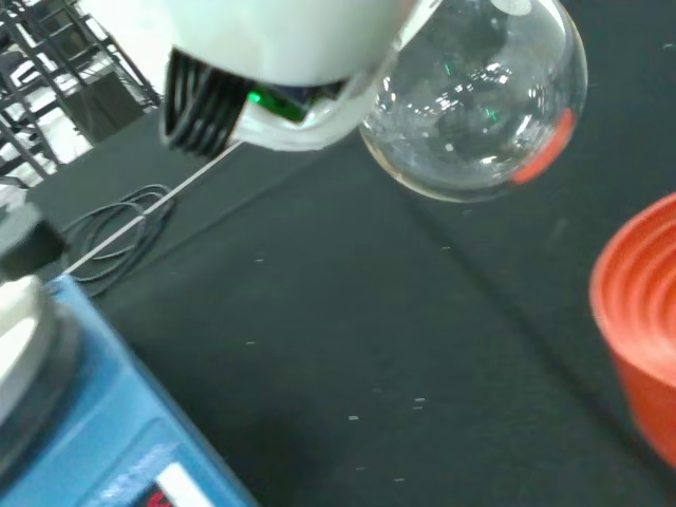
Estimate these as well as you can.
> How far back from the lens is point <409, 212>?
Around 0.382 m
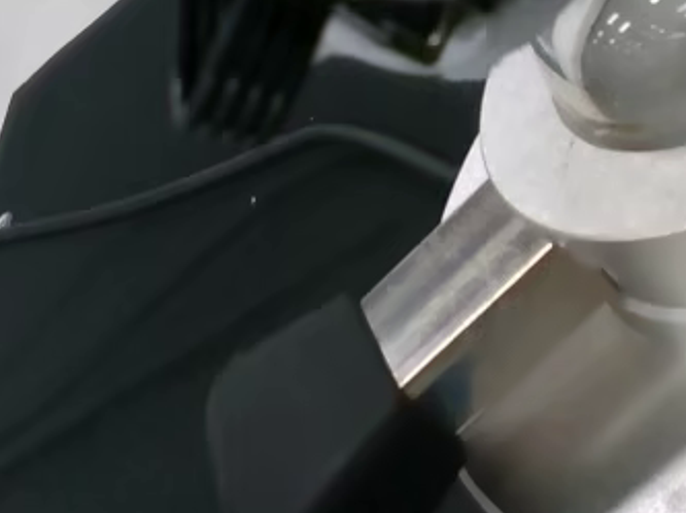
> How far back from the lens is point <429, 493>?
Around 0.165 m
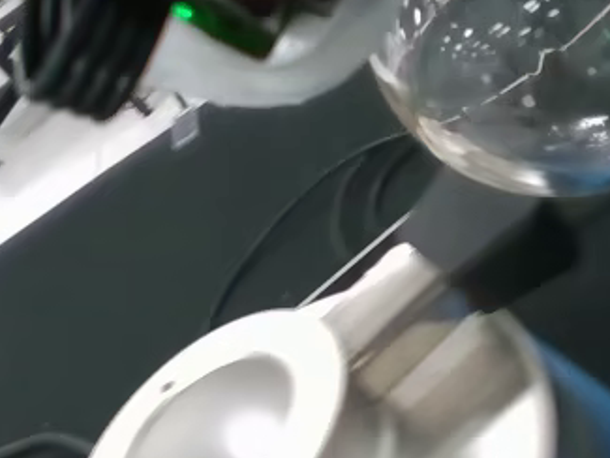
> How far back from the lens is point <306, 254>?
Around 0.533 m
